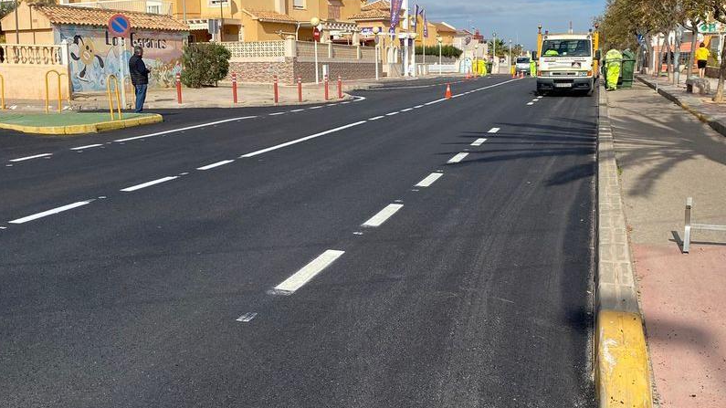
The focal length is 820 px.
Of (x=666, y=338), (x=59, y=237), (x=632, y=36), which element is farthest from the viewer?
(x=632, y=36)

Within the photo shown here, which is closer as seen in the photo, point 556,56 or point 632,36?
point 556,56

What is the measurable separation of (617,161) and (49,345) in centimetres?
996

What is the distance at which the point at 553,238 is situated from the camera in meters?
7.58

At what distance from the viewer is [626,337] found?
4.50 m

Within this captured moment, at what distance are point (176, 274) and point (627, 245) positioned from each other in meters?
3.64

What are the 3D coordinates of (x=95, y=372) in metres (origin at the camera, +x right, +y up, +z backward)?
(-1.41, -0.89, -4.40)

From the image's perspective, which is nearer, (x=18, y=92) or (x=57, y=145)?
(x=57, y=145)

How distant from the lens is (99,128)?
19.1 m

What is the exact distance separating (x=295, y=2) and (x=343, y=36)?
8784 mm

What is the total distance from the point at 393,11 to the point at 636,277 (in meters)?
71.1

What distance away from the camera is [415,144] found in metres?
15.7

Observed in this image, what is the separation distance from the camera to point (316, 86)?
48847mm

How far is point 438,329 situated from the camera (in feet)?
16.7

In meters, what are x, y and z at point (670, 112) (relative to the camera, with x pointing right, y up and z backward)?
(8.89, 2.64, -23.39)

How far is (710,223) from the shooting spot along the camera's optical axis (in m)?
7.93

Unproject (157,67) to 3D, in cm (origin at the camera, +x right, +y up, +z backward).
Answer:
(-1016, 679, -4115)

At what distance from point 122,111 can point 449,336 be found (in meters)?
21.8

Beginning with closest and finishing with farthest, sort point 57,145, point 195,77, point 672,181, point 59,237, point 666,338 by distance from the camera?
point 666,338
point 59,237
point 672,181
point 57,145
point 195,77

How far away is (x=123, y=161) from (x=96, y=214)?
4860 millimetres

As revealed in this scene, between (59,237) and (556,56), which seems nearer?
(59,237)

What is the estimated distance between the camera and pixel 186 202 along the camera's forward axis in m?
9.43

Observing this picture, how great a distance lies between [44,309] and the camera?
5.45 meters
